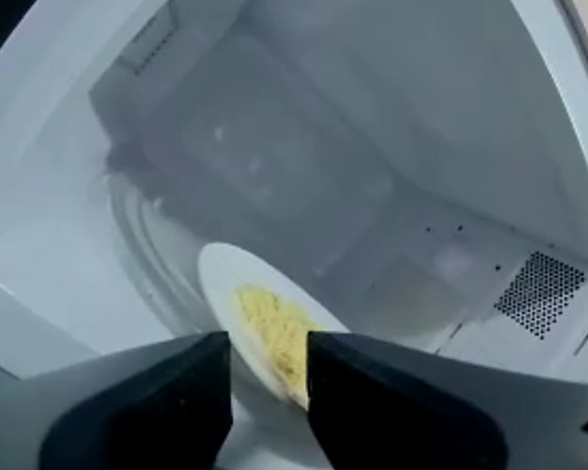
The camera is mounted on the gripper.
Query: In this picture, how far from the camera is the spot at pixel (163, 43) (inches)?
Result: about 9 inches
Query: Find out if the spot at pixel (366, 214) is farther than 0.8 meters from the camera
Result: no
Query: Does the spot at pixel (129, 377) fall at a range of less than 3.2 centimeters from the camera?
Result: no
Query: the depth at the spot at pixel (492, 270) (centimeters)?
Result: about 25 centimeters
